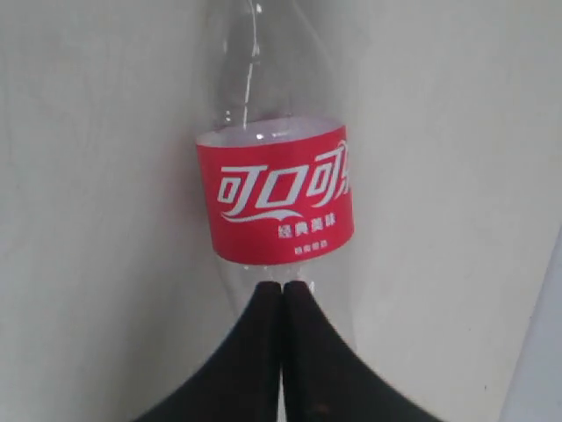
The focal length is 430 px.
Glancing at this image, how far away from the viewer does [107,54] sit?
175 mm

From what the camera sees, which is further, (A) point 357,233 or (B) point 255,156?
(A) point 357,233

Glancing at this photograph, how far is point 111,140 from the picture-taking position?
0.18 m

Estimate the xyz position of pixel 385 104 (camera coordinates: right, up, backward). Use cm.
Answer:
(5.9, 5.0, -24.1)

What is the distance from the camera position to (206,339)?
0.22 m

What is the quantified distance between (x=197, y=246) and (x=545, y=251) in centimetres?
27.6

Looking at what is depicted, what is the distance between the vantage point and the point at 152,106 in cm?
18.6

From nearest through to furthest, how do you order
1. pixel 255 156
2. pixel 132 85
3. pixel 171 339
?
1. pixel 255 156
2. pixel 132 85
3. pixel 171 339

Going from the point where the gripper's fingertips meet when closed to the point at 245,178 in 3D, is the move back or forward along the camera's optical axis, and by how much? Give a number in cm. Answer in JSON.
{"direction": "forward", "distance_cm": 3.5}

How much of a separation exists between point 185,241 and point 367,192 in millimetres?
107

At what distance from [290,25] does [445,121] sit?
12.5cm

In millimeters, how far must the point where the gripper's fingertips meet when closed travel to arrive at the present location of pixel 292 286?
13

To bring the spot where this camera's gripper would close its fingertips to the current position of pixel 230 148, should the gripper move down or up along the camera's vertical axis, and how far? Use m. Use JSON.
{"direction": "up", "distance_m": 0.050}

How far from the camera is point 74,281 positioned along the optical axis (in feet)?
0.61

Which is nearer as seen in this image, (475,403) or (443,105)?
(443,105)

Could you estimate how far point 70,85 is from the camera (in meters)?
0.17

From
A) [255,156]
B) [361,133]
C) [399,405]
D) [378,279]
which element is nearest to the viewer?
[399,405]

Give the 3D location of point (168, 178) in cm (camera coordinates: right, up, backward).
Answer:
(-5.0, 0.7, -19.4)

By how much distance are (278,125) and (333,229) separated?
0.146 ft

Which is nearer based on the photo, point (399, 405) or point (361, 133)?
point (399, 405)

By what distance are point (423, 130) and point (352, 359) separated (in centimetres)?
20.4

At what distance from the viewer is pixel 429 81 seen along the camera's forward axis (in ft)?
0.83

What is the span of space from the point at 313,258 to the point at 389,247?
0.375 feet

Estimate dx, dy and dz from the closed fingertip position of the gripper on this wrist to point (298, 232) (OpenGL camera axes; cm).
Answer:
(0.5, 1.9, -3.9)

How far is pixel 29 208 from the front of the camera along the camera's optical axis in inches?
6.83

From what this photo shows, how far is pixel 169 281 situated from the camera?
8.07 inches

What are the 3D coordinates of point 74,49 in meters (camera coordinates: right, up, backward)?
(-0.079, 0.056, -0.169)
